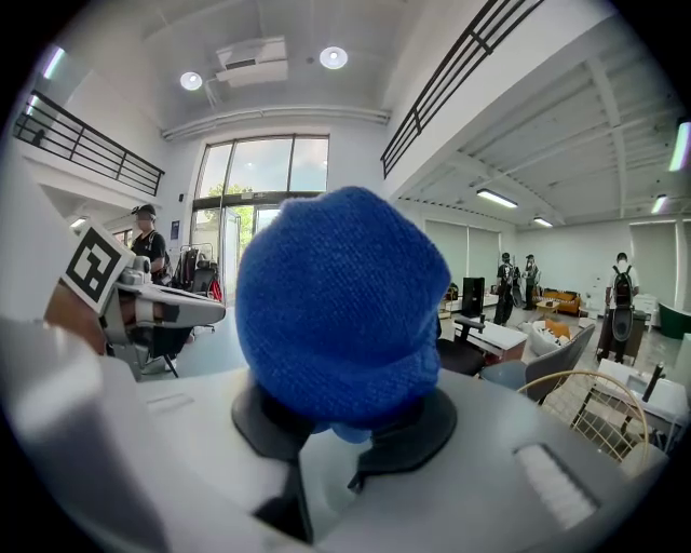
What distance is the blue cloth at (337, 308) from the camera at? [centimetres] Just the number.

5.3

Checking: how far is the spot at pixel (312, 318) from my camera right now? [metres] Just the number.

0.053

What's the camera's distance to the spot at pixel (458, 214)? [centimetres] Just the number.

382.2

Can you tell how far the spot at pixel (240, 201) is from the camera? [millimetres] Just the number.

3281

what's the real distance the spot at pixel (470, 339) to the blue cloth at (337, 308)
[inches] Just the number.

65.2

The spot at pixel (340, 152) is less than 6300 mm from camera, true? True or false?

true

